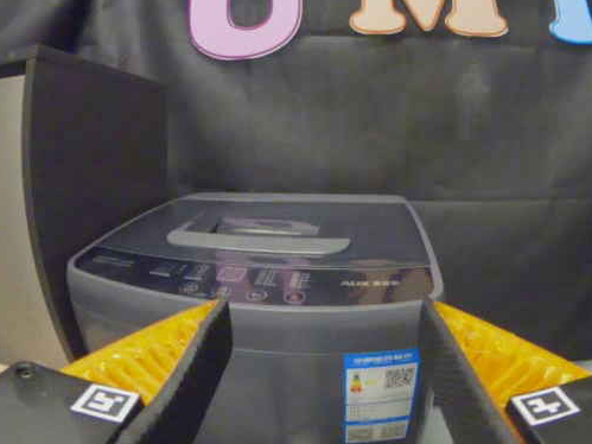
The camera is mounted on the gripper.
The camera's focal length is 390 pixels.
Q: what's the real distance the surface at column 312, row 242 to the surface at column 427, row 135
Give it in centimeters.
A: Roughly 41.6 cm.
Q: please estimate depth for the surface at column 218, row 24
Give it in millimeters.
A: Roughly 710 mm.
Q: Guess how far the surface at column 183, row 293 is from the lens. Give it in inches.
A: Roughly 13.1 in.
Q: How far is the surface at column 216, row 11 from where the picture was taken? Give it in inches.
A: Roughly 27.6 in.
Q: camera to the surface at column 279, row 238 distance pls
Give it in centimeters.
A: Roughly 44.6 cm.
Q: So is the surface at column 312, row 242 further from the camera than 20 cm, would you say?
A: Yes.
